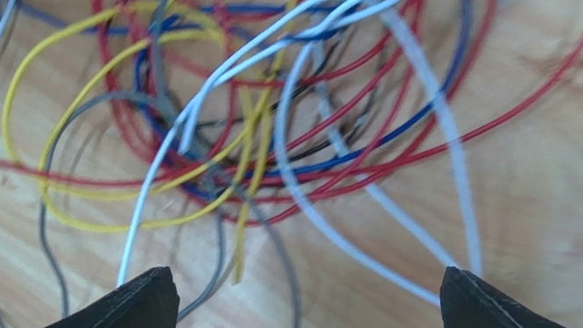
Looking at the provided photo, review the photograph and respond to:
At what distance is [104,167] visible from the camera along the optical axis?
0.203 m

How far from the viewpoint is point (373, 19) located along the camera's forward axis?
0.589 feet

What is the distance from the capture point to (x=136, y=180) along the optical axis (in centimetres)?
20.0

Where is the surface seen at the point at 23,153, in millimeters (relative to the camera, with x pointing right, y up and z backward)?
(-99, 4, -212)

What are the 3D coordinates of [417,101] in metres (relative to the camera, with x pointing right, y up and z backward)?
(0.039, 0.019, -0.175)

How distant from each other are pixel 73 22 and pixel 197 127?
0.061m

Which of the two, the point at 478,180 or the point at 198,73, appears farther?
the point at 198,73

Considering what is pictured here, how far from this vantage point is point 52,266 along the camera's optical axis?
208 millimetres

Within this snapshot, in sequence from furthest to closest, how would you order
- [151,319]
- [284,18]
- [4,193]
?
[4,193] > [284,18] > [151,319]

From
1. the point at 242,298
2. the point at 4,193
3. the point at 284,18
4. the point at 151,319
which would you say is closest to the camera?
the point at 151,319

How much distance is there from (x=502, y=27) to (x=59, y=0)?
5.95 inches

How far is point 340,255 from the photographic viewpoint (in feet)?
0.592

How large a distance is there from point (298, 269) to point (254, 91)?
59 mm

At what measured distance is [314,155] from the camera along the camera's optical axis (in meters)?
0.182

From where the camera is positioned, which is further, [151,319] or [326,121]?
[326,121]

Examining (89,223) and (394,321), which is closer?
(394,321)

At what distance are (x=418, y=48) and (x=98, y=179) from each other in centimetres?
11.9

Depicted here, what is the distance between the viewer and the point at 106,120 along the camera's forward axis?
203mm

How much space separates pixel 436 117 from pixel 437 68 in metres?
0.015

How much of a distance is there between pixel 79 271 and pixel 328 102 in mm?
109

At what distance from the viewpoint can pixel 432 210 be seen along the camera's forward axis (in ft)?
0.569

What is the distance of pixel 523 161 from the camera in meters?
0.167

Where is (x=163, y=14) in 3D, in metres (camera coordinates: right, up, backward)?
(-0.042, 0.049, -0.193)
